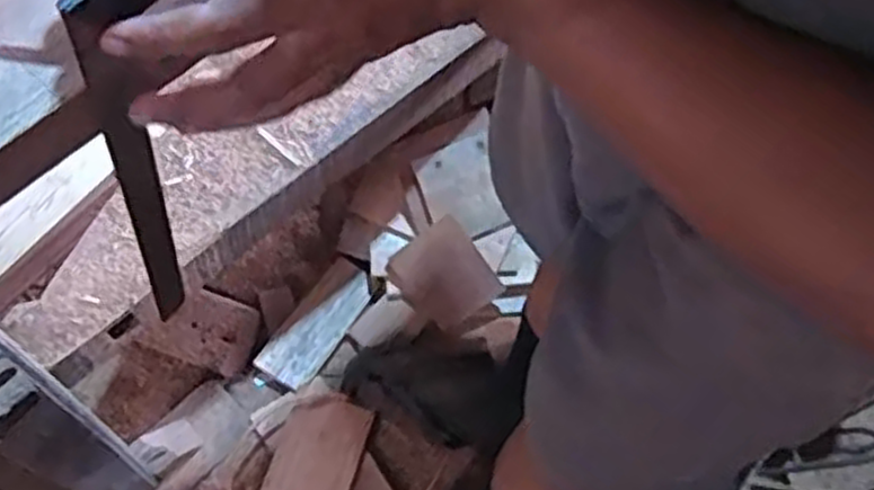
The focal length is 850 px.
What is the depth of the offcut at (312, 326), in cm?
118.7
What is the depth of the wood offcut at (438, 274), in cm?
121.5
